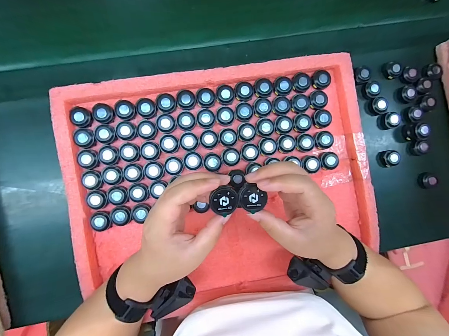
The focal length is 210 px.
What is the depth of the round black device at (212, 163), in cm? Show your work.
Edge pixels: (213, 153), (213, 171)
Real span ≈ 2.9 cm
Apparent span = 171 - 153 = 18 px
Depth = focal length × real span / apparent span = 210 × 2.9 / 18 = 33.8 cm
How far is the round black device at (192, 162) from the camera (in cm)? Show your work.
Edge pixels: (183, 160), (202, 160)
Real span ≈ 2.9 cm
Apparent span = 202 - 183 = 19 px
Depth = focal length × real span / apparent span = 210 × 2.9 / 19 = 32.1 cm
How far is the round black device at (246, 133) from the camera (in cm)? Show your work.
Edge pixels: (246, 123), (246, 141)
Real span ≈ 2.9 cm
Apparent span = 141 - 123 = 18 px
Depth = focal length × real span / apparent span = 210 × 2.9 / 18 = 33.8 cm
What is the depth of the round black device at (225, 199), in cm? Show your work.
Edge pixels: (224, 185), (224, 217)
Real span ≈ 3.2 cm
Apparent span = 217 - 185 = 32 px
Depth = focal length × real span / apparent span = 210 × 3.2 / 32 = 21.0 cm
